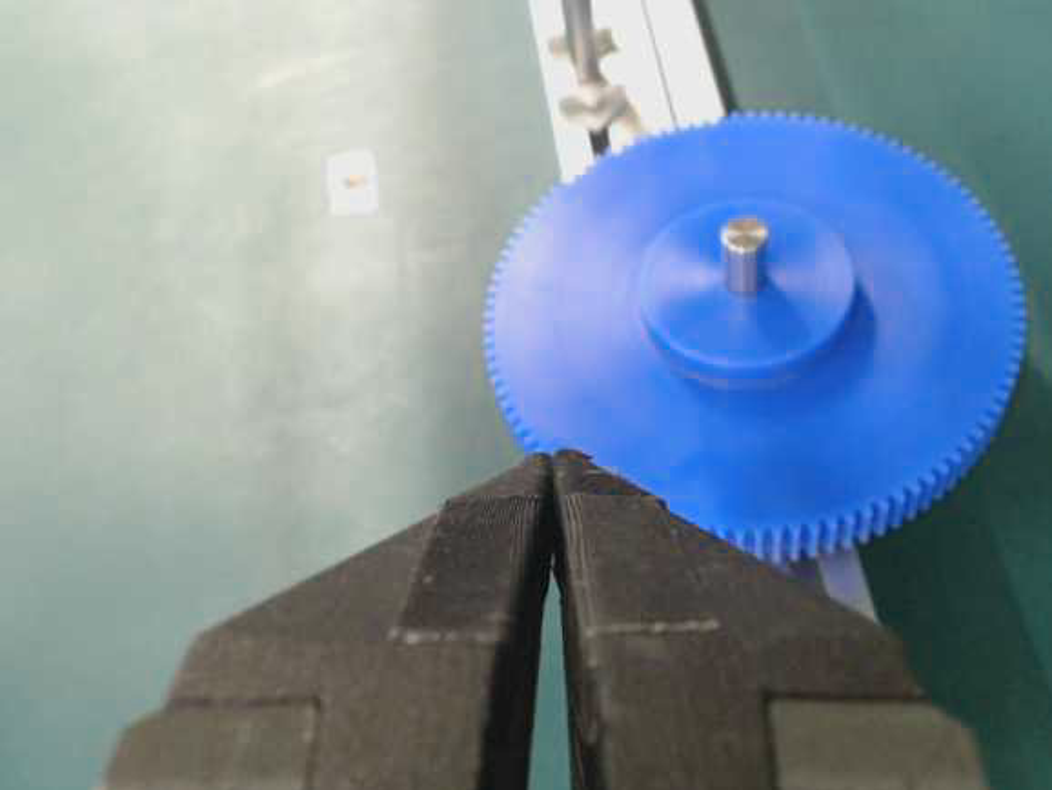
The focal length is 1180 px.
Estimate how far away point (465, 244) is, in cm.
41.8
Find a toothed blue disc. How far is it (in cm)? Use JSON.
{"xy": [798, 417], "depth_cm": 29.5}
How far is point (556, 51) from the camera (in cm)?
41.8
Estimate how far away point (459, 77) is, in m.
0.46
